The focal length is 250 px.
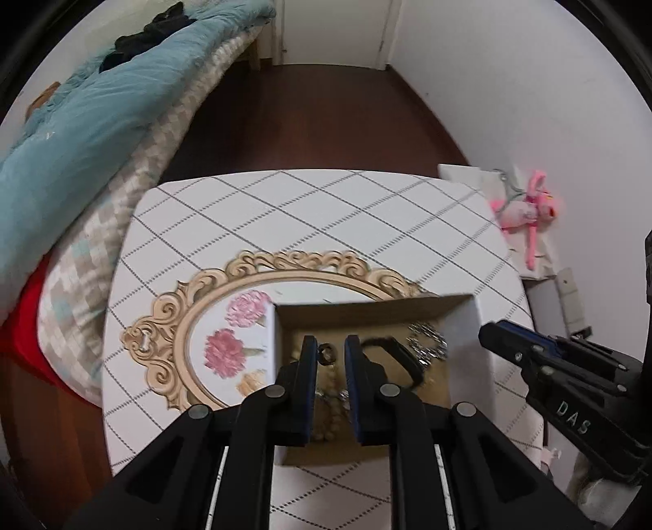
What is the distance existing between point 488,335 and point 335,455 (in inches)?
5.60

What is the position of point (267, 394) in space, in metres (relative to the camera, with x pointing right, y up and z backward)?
(-0.019, -0.037, -0.071)

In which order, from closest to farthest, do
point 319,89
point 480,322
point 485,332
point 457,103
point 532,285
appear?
point 485,332 < point 480,322 < point 532,285 < point 457,103 < point 319,89

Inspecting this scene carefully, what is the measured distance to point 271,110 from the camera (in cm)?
110.3

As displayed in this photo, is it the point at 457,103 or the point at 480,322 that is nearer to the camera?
the point at 480,322

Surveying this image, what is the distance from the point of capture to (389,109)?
48.27 inches

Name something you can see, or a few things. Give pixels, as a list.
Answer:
- small dark metal ring (326, 354)

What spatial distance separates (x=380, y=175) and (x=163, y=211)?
31.3 centimetres

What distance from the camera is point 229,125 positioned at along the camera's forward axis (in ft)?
3.364

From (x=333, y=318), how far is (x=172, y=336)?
0.171 meters

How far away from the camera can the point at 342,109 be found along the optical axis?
3.804ft

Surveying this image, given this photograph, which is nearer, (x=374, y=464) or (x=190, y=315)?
(x=374, y=464)

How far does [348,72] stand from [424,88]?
67.4 cm

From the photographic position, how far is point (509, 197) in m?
0.636

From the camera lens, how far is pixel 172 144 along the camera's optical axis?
0.392 metres

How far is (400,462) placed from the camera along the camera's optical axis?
4.4cm

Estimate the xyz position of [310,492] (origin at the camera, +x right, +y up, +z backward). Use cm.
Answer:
(-1.7, -20.6, -17.3)

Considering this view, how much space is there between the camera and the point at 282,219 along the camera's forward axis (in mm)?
290
